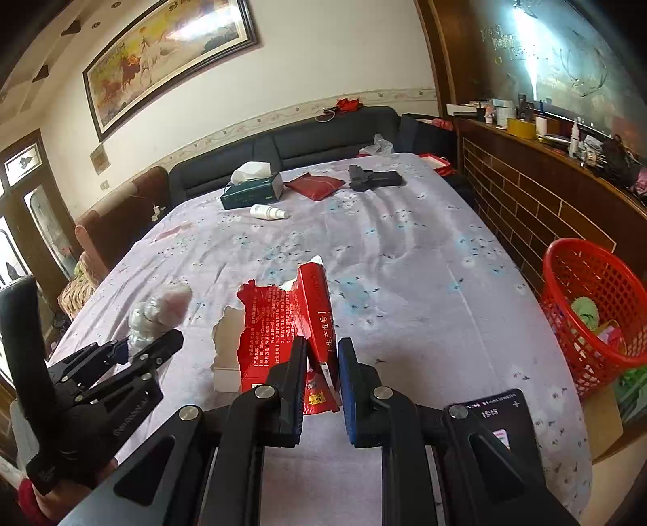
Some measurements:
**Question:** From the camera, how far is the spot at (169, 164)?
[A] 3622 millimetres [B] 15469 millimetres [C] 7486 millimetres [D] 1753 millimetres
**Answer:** D

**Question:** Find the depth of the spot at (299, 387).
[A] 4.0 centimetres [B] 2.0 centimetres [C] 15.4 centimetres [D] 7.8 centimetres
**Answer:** D

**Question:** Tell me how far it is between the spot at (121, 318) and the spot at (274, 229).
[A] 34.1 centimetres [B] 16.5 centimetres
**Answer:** A

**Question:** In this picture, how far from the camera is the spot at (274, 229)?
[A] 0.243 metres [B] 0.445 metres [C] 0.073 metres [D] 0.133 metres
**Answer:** B

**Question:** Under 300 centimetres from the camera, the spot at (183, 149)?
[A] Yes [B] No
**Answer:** A

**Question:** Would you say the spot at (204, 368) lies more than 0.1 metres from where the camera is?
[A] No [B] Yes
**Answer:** B

